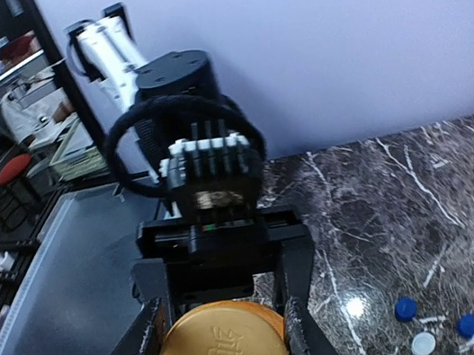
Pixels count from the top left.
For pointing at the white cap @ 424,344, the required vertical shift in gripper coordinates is down.
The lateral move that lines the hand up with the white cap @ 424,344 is 25.2cm right.
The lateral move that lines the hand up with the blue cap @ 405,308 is 24.3cm right.
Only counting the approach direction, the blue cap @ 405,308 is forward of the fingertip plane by 14.7cm.
